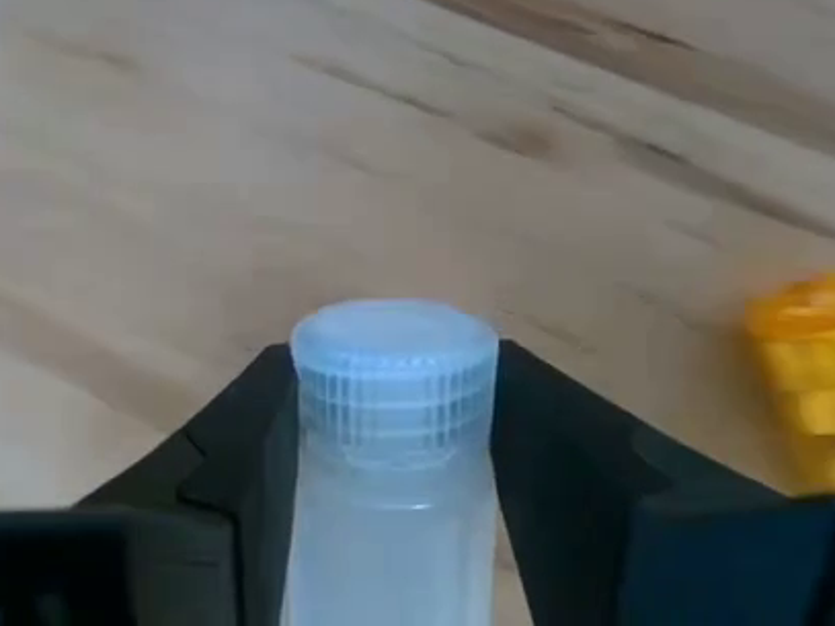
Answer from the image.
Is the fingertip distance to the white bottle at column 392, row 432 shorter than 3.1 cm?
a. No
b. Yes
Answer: b.
